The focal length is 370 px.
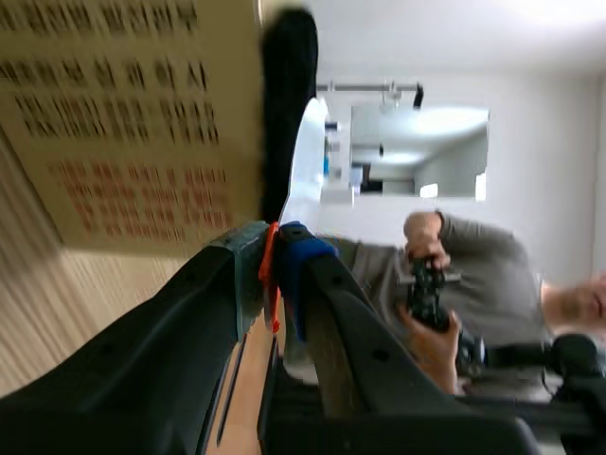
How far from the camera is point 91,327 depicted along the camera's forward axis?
0.665 ft

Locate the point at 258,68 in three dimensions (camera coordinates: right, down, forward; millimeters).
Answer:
(-15, -48, 112)

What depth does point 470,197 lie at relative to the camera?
7.757 ft

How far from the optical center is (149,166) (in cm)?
13.8

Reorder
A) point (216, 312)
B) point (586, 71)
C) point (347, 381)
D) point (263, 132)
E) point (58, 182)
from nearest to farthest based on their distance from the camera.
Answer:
point (347, 381)
point (216, 312)
point (263, 132)
point (58, 182)
point (586, 71)

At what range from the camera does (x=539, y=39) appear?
1.834m

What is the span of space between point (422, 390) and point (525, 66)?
8.498 ft

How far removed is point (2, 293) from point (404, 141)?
9.274 ft

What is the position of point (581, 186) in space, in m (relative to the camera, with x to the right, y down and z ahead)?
(1.661, -0.238, 2.226)

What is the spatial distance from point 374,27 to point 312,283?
2.030 meters

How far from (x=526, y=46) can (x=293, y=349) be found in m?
1.960

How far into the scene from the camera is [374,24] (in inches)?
70.54

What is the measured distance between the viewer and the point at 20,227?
0.153 meters

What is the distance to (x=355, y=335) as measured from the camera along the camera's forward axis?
0.070 m

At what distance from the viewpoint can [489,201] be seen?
2.316 m

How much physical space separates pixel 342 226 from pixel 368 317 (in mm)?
2225

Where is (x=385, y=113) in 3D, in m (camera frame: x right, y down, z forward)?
(0.513, -0.747, 2.466)

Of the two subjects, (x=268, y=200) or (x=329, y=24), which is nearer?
(x=268, y=200)

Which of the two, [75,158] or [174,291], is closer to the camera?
[174,291]

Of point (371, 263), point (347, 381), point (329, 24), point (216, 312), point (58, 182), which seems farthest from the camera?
point (329, 24)

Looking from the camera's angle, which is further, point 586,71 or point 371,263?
point 586,71

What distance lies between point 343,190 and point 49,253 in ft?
6.664

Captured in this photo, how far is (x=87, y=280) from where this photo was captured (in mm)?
197
